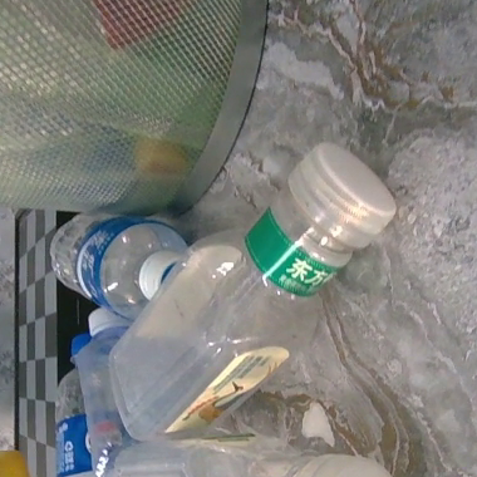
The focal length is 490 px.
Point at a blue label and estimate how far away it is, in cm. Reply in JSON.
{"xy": [72, 429], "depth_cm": 35.5}
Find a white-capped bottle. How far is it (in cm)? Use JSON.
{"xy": [236, 308], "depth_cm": 19.9}
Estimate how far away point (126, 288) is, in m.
0.282
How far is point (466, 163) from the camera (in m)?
0.170
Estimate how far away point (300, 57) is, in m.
0.243
